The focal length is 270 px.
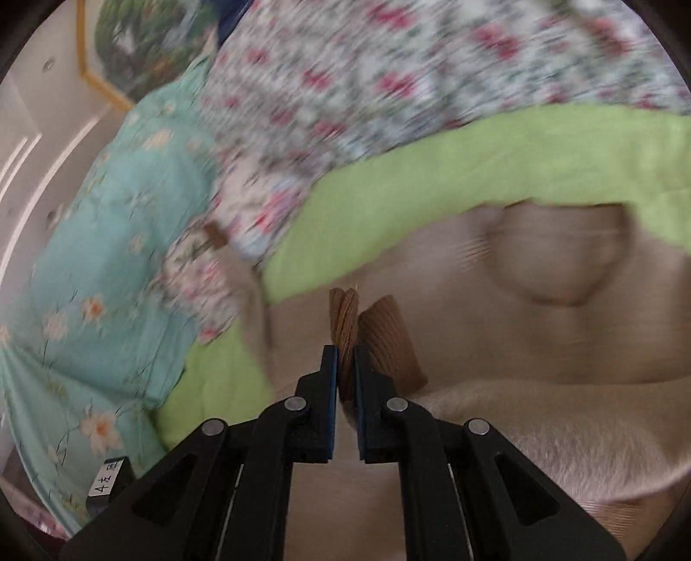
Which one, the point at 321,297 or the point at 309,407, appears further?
the point at 321,297

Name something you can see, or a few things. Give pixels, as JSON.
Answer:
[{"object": "light blue flowered quilt", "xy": [108, 281]}]

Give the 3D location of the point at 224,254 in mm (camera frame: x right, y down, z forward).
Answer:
(-244, -62, 511)

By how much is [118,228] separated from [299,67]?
18.20 inches

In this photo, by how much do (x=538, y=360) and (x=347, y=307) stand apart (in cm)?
13.9

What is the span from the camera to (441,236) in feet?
0.82

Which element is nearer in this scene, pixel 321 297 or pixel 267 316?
pixel 321 297

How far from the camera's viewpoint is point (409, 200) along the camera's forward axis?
31.2 cm

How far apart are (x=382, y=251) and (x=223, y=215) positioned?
39.5 cm

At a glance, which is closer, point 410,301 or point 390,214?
point 410,301

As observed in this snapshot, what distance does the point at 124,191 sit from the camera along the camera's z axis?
0.40 m

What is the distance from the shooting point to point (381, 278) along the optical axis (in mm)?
285

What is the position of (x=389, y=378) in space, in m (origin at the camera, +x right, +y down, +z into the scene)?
(0.018, 0.036, 0.097)

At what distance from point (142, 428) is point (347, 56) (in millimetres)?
744

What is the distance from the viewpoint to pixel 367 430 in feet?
0.24

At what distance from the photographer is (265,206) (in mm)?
505

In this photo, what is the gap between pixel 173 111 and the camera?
48.7 centimetres

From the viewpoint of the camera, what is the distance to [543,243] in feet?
0.55
